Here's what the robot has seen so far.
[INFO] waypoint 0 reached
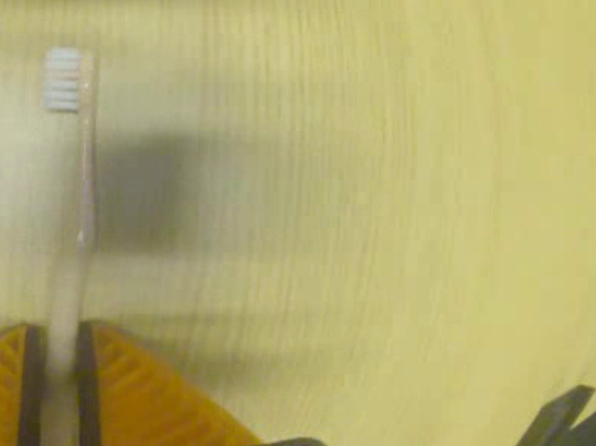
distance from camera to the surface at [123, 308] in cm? 14.0 cm
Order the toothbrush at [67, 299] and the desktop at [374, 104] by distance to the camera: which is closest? the toothbrush
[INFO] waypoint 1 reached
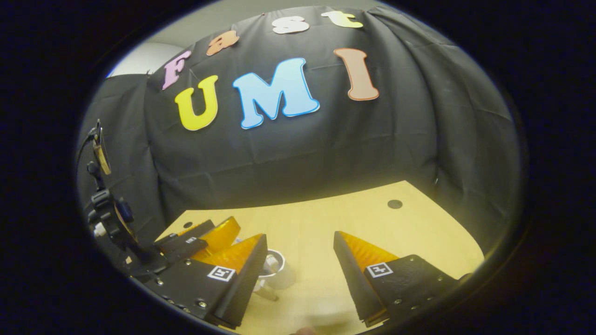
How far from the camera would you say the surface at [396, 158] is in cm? 53.4 cm
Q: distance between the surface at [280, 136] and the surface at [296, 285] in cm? 54.9 cm
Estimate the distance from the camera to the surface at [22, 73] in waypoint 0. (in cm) 12.1 cm
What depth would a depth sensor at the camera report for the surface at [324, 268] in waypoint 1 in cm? 26.5 cm
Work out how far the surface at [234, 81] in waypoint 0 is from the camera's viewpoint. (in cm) 14.7 cm
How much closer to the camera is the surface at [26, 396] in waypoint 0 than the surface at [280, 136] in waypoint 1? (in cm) 47.3 cm
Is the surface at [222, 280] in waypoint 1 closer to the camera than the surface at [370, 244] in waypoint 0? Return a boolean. true
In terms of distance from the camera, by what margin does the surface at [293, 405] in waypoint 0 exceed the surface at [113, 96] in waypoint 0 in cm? 3.6 cm
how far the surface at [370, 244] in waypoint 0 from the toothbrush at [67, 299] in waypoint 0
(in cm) 10.0 cm
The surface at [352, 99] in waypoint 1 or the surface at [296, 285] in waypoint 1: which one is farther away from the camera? the surface at [352, 99] in waypoint 1
